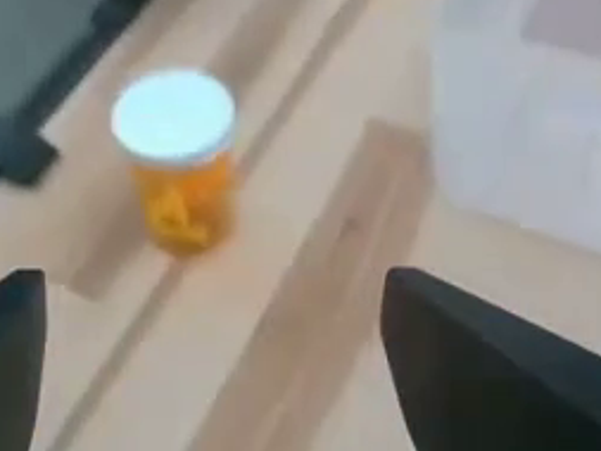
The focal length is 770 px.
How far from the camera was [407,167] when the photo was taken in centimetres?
34.5

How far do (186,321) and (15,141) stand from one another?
123 millimetres

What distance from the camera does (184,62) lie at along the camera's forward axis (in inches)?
15.20

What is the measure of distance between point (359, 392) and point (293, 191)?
0.306 feet

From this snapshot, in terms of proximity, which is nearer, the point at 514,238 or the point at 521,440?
the point at 521,440

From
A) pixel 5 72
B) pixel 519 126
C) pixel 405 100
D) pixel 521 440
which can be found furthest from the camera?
pixel 5 72

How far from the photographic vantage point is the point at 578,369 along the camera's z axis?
0.266 feet

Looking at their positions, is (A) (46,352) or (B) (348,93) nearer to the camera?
(A) (46,352)

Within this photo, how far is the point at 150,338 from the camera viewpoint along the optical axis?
0.971ft

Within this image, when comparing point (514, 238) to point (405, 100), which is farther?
point (405, 100)

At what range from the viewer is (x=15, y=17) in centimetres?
167.4

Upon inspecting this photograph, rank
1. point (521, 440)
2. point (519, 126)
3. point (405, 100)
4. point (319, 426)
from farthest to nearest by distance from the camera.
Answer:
point (405, 100) → point (519, 126) → point (319, 426) → point (521, 440)

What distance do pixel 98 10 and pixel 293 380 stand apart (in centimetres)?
23.8

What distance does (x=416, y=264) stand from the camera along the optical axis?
317 millimetres

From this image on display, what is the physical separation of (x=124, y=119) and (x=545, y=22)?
22.9cm

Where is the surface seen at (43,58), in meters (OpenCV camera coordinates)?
(-0.555, -0.362, 1.592)

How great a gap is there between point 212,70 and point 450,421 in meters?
0.312

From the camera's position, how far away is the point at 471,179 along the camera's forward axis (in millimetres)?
328

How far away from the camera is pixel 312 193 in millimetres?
337

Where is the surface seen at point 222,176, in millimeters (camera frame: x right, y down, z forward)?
(-30, -18, 286)

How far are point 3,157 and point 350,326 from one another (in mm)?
171

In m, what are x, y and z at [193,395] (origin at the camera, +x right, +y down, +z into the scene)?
(-0.040, 0.062, 0.283)

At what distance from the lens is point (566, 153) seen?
303 mm
